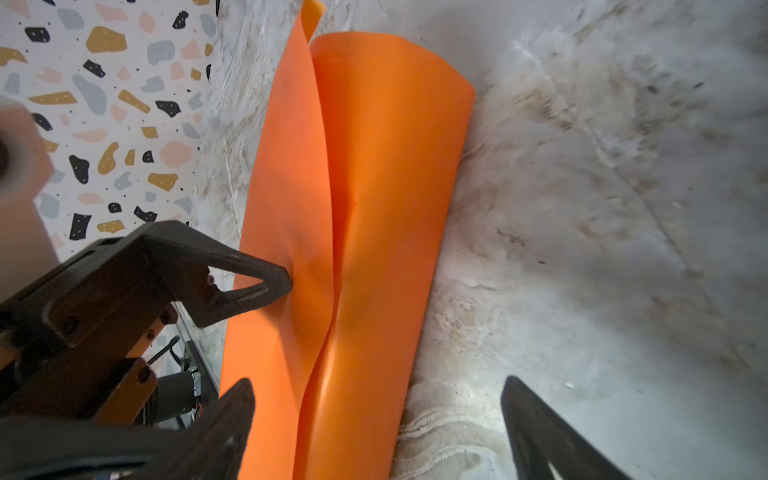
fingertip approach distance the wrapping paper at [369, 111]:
7.0 centimeters
